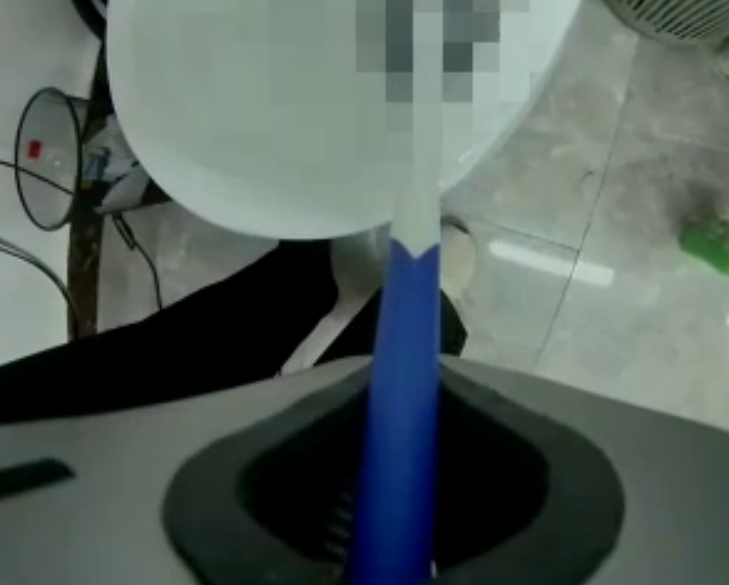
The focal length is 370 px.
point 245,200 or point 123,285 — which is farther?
point 123,285

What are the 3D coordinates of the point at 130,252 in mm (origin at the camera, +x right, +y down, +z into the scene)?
(-566, -70, 862)

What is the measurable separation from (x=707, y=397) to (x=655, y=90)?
0.586 meters

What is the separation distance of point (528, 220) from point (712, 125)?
36.3cm

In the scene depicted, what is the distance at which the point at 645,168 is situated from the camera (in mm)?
481

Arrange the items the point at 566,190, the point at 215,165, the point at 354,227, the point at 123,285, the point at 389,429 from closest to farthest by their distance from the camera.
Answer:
the point at 389,429, the point at 354,227, the point at 215,165, the point at 566,190, the point at 123,285

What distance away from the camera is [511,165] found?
0.543 m

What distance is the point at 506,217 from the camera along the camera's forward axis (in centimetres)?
57.3

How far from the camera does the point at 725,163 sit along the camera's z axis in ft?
1.428

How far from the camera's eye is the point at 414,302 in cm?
10.1

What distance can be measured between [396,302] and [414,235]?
2.1 centimetres

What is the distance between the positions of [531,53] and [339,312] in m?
0.626

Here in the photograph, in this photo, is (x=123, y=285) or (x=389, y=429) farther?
(x=123, y=285)

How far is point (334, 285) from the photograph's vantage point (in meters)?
0.733

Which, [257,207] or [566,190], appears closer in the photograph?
[257,207]

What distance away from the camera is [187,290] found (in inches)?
32.95

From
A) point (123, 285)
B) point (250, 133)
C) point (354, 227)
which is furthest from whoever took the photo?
point (123, 285)

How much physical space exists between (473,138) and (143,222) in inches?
33.77

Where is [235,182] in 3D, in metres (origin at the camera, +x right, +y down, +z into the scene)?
(-0.090, -0.071, 0.246)

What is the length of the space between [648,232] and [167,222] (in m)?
0.946

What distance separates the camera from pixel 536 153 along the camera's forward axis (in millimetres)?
525

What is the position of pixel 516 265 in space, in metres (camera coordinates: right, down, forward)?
(0.248, -0.037, 0.593)

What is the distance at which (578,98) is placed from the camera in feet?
1.562
